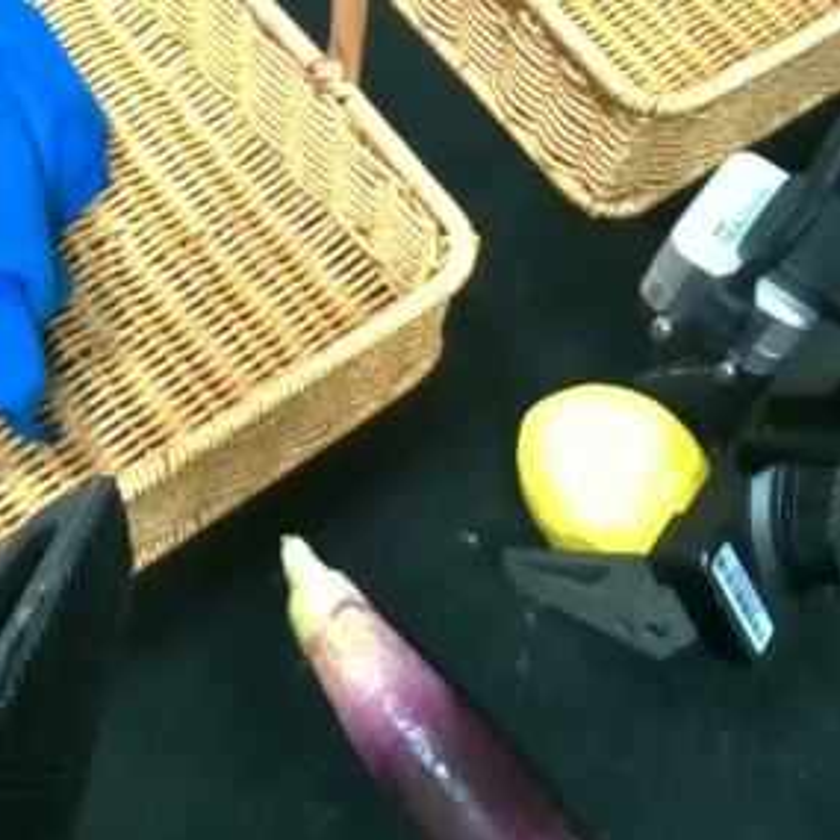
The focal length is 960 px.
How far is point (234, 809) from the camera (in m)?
0.32
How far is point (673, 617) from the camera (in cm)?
29.3
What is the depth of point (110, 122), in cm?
40.6
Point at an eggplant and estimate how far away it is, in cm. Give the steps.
Pixel: (470, 797)
Edges: (388, 791), (482, 720)
Span in pixels = √((482 - 388)² + (791 - 720)²) = 118 px
Physical span ≈ 3.8 cm
Distance = focal length · physical span / span in pixels = 960 · 3.8 / 118 = 30.9 cm
